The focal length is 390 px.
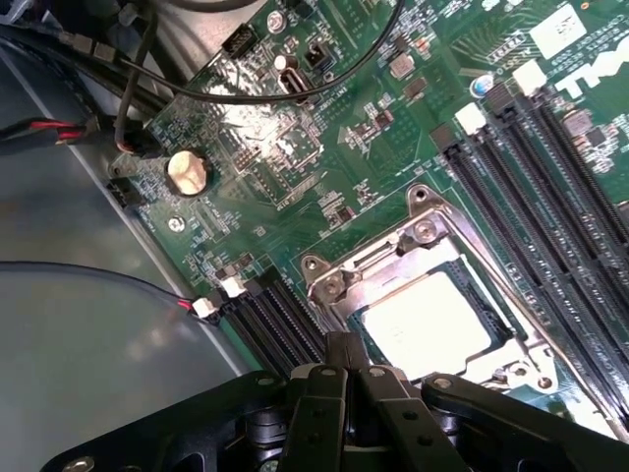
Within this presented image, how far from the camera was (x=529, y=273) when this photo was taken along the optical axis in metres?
0.149

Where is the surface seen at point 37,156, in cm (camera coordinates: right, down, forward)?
(-12.2, -3.7, 16.9)

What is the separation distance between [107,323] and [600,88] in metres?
0.201

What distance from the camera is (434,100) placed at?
0.475 feet

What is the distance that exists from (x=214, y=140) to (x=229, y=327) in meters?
0.093

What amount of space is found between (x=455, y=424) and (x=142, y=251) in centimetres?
15.8

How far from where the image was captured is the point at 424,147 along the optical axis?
150 millimetres

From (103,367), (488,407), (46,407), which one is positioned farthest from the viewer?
(103,367)

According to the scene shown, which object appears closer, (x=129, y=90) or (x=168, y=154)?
(x=129, y=90)

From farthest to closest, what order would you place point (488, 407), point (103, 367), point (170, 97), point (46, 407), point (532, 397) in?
point (170, 97), point (532, 397), point (103, 367), point (46, 407), point (488, 407)

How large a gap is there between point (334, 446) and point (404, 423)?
18 millimetres

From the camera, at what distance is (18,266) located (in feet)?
0.453

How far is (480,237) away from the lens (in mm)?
152

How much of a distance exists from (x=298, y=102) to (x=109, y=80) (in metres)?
0.101

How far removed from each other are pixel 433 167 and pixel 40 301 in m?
0.155

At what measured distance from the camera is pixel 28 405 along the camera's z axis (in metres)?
0.120

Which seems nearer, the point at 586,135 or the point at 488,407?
the point at 488,407

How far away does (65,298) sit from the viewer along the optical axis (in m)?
0.147

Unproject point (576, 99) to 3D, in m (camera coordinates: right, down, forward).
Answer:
(0.091, -0.049, 0.132)

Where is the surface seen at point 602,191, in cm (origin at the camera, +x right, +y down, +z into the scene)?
(10.2, -1.7, 13.5)

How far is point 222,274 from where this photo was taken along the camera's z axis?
0.630ft

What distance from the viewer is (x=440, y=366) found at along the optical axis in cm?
16.5

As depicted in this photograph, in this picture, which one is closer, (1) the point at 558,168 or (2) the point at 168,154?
(1) the point at 558,168
